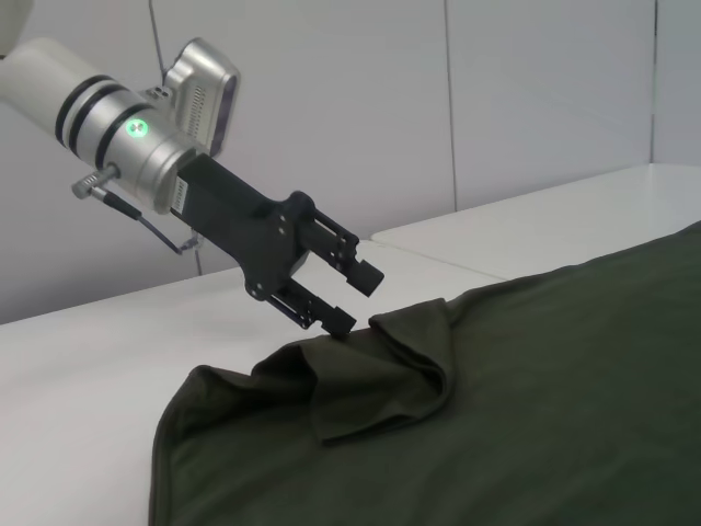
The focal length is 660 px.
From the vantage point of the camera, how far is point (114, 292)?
809 mm

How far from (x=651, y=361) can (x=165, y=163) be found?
0.357 m

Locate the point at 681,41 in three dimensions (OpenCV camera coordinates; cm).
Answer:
(52.0, -35.8, 107.3)

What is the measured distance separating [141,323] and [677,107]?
930 millimetres

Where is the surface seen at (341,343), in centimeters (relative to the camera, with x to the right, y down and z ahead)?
(-1.2, 5.7, 47.7)

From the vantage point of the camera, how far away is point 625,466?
0.345 meters

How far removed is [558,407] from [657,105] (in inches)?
35.47

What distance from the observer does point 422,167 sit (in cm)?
98.5

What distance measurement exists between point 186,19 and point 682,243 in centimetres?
61.3

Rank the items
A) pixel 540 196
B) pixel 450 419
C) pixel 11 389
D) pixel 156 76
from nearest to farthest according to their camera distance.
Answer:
pixel 450 419
pixel 11 389
pixel 156 76
pixel 540 196

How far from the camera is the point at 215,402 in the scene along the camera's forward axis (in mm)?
432

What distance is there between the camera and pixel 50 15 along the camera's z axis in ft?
2.371

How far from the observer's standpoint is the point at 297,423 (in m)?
0.420

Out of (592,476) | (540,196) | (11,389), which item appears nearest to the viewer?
(592,476)

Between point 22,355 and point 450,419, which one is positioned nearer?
point 450,419

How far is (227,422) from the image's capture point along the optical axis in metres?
0.430

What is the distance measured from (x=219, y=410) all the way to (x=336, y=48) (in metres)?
0.589

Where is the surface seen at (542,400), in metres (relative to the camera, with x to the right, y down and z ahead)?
(0.116, 0.086, 0.419)

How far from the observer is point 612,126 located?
1.129 metres

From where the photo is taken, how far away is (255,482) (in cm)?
36.2

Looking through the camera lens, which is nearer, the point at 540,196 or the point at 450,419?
the point at 450,419

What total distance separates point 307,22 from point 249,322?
43.3cm

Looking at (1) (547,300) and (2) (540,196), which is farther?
(2) (540,196)
